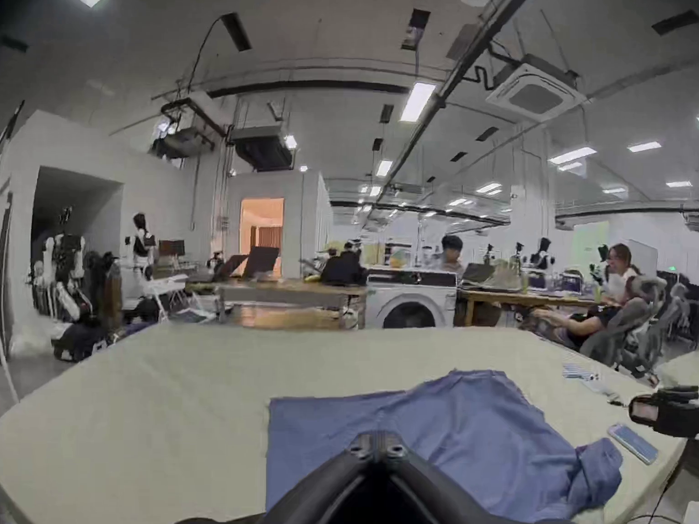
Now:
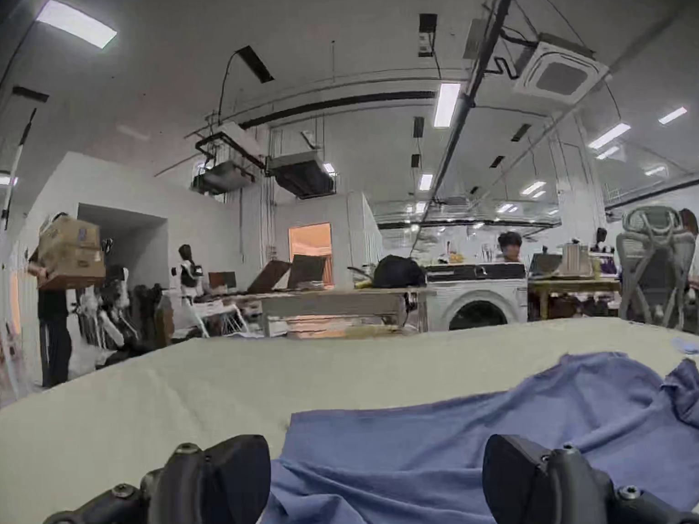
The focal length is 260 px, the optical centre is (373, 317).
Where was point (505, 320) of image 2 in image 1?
[433, 319]
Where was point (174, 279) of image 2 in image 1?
[127, 248]
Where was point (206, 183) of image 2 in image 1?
[165, 146]
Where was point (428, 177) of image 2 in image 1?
[387, 163]
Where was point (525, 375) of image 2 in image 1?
[421, 380]
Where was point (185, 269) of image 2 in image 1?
[138, 239]
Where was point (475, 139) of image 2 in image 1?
[441, 132]
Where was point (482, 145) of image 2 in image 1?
[447, 139]
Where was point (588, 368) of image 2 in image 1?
[466, 381]
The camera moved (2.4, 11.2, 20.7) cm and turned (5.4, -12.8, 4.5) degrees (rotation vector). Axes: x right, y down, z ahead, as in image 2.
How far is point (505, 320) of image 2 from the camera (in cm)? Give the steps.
Match in image 1: (433, 319)
Lens distortion: too large to triangulate
Estimated depth ≈ 133.5 cm
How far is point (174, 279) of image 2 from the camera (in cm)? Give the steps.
Match in image 1: (127, 248)
Lens distortion: too large to triangulate
Estimated depth ≈ 281.3 cm
